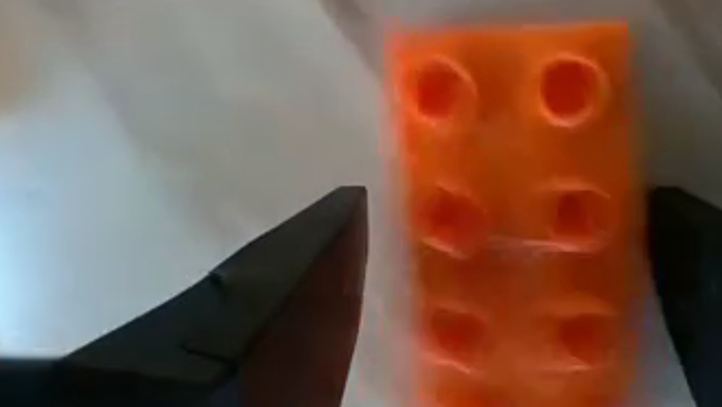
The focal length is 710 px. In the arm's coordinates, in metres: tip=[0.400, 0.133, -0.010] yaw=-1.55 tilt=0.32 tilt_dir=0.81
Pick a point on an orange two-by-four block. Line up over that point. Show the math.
Orange two-by-four block: at (513, 101)
Spot straight below the gripper: (522, 224)
Error right in the picture ≈ 0.001 m
Error up in the picture ≈ 0.021 m
Picture right, in the arm's axes = (cos(yaw), sin(yaw)) = (cos(-1.55), sin(-1.55)) = (0.021, -1.000)
Picture up, in the arm's axes = (-sin(yaw), cos(yaw)) = (1.000, 0.021)
Move = error right × picture right + error up × picture up = 0.001 × (0.021, -1.000) + 0.021 × (1.000, 0.021) = (0.021, -0.001) m
New position = tip + move = (0.400, 0.133) + (0.021, -0.001) = (0.421, 0.132) m
Length of the move = √(0.021² + (-0.001)²) = 0.021 m
Lined up to begin with (within 0.02 m)? 0.021 ≥ 0.02, so no
